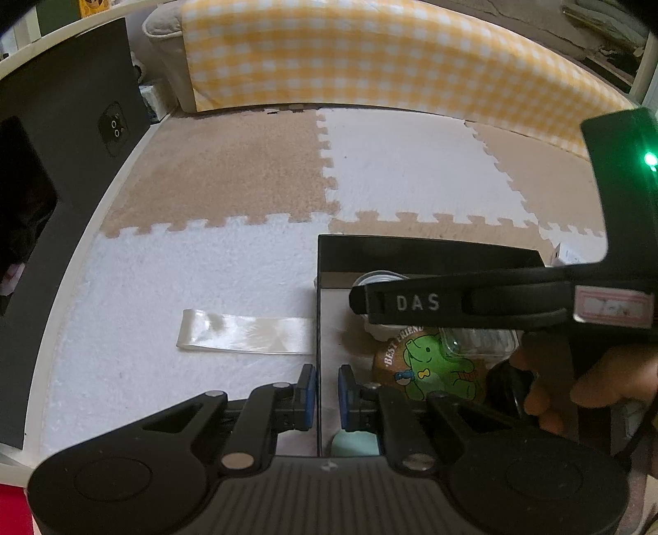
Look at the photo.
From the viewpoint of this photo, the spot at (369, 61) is 38.9 centimeters away.
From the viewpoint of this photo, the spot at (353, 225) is 31.9 centimeters away.
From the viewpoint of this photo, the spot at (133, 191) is 34.2 centimeters away.
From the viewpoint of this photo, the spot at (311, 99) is 45.8 centimeters away.
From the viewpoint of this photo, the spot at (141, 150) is 40.3 centimeters away.
